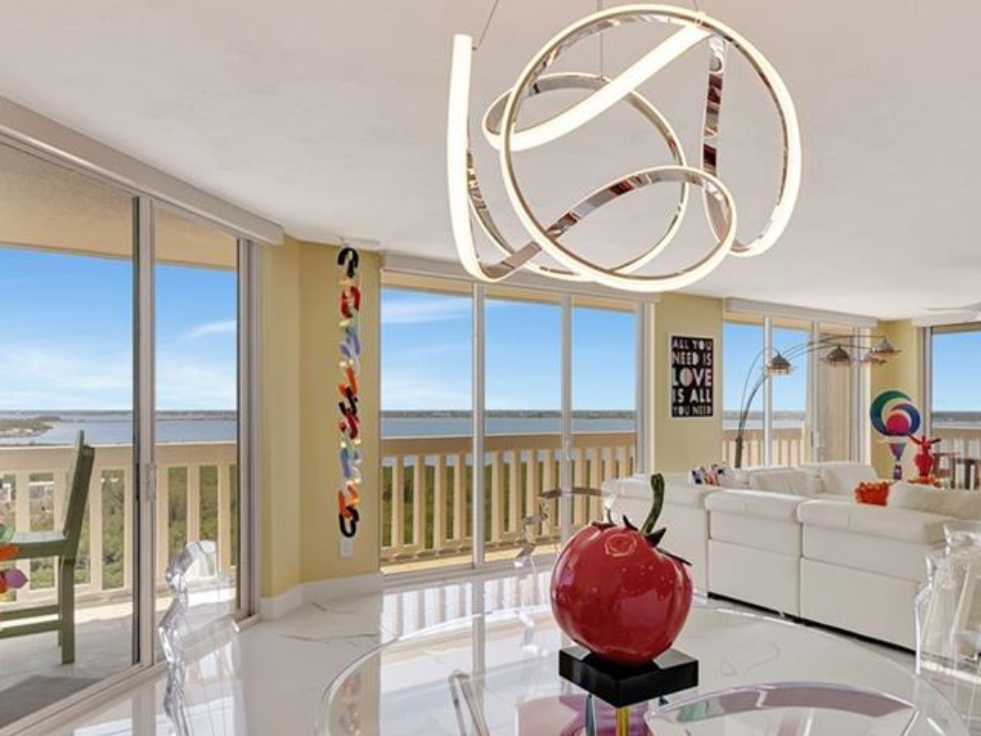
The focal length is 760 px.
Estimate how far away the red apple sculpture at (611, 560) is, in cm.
128.1
